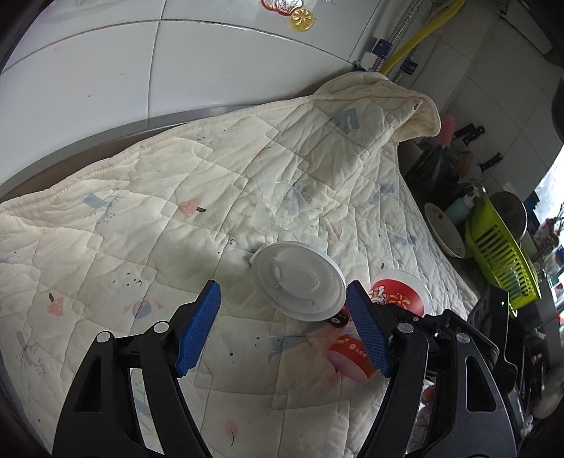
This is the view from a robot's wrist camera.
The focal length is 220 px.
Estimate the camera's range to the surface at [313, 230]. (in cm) About 31.7 centimeters.
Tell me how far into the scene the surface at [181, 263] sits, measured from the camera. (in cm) About 21.4 centimeters.
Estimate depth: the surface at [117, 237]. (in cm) About 18.5 centimeters.
